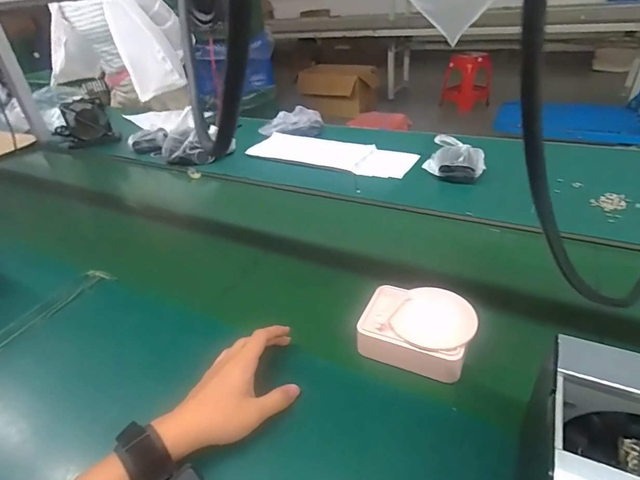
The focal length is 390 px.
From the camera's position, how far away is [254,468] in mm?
386

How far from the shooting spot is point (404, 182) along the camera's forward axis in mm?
854

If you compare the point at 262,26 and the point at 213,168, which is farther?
the point at 262,26

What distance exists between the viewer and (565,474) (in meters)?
0.23

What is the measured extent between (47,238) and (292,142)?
3.096 ft

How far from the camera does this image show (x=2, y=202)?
1.18 m

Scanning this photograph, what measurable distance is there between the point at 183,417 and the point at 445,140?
2.567ft

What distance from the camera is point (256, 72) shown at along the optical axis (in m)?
2.63

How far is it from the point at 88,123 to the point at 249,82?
1.48 metres

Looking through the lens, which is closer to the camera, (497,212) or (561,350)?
(561,350)

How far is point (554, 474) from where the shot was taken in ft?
0.74

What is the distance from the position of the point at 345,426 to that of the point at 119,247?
4.655ft

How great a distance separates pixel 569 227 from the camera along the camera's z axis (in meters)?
0.66

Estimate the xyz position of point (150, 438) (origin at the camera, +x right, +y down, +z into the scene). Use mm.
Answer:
(-154, 180, 357)

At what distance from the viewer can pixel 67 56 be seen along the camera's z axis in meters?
1.51

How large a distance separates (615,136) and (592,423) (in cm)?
235.8

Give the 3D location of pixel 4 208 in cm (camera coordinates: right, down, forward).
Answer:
(-95.8, -9.6, 119.4)

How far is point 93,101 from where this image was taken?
1158 millimetres

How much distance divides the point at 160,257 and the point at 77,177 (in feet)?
1.45

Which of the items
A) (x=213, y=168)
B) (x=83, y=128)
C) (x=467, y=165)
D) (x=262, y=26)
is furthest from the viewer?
(x=262, y=26)

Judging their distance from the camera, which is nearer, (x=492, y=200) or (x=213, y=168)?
(x=492, y=200)

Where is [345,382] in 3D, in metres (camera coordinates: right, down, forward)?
(0.031, 0.172, 0.476)

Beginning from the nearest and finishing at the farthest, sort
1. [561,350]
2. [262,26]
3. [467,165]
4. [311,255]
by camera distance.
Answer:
[561,350] → [311,255] → [467,165] → [262,26]
